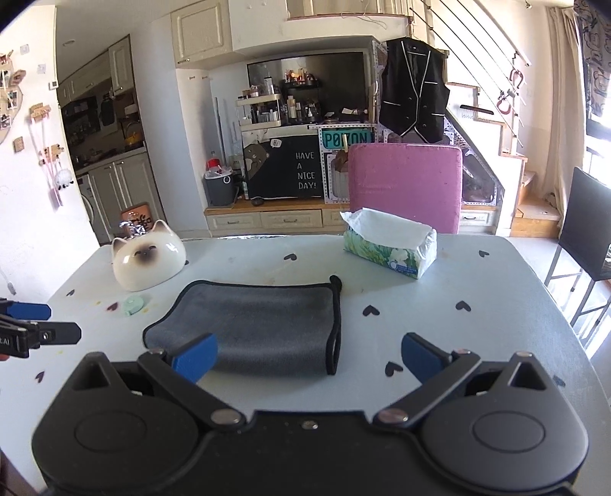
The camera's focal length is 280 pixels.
camera range gap point (107,231) over point (520,367) ... 2.44 meters
est. distance point (277,223) to point (446,122) ... 1.49 meters
point (277,223) vs point (164,462) farther ... Point (277,223)
point (136,298) depth value ... 0.50 meters
